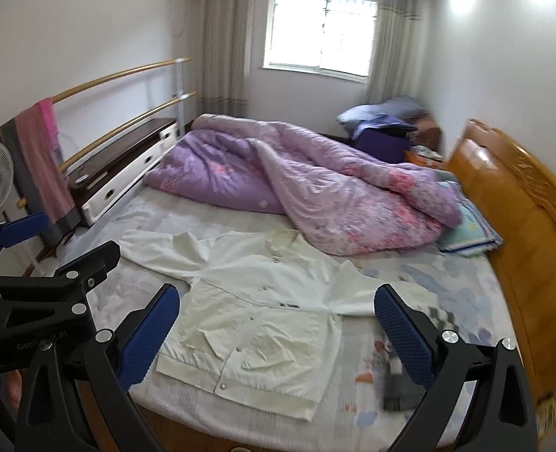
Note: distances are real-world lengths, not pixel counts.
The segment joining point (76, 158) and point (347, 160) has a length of 175.6 centimetres.
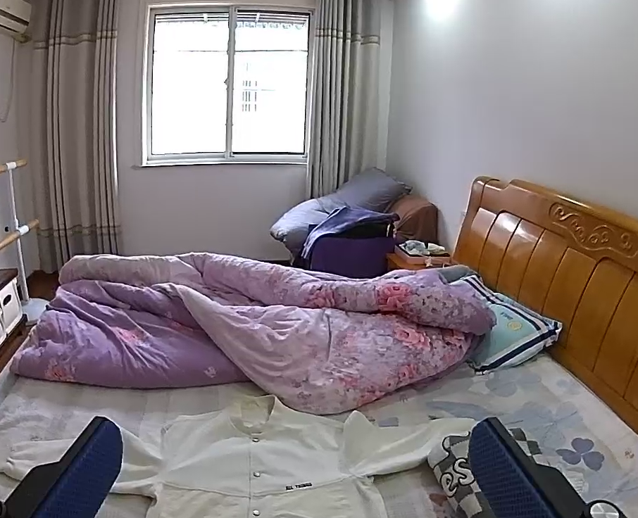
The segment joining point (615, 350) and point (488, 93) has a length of 159.5 centimetres.
